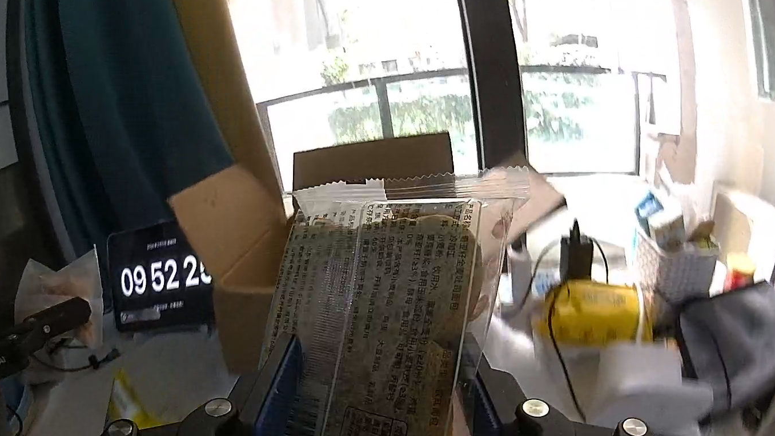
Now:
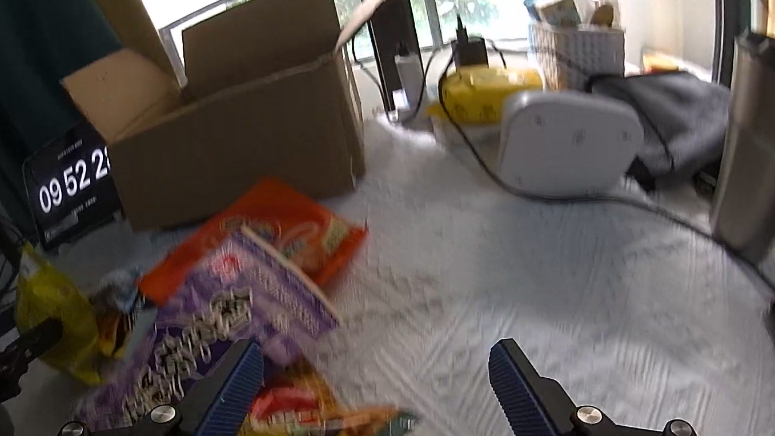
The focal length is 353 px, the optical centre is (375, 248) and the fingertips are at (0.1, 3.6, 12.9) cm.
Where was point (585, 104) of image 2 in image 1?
[675, 391]
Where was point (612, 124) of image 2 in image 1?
[691, 404]
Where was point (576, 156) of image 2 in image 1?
[656, 418]
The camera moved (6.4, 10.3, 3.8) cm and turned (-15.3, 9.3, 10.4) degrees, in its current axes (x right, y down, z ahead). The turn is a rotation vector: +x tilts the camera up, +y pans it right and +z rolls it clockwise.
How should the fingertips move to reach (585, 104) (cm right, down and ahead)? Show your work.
Same point in image 1: (675, 391)
Lens distortion: too large to triangulate
Estimated depth ≈ 17.8 cm
Right of the camera ≈ 13.1 cm
Down from the camera ≈ -9.0 cm
Offset = (right, down, depth) − fingertips = (13.1, -9.0, 17.8) − (0.1, 3.6, 12.9) = (13.0, -12.6, 4.9) cm
Would closing now pinch that exact spot? no
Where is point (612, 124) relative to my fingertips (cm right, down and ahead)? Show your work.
Same point in image 1: (691, 404)
Lens distortion: too large to triangulate
Estimated depth ≈ 18.2 cm
Right of the camera ≈ 15.5 cm
Down from the camera ≈ -8.1 cm
Offset = (right, down, depth) − fingertips = (15.5, -8.1, 18.2) − (0.1, 3.6, 12.9) = (15.4, -11.7, 5.3) cm
Would closing now pinch that exact spot? no
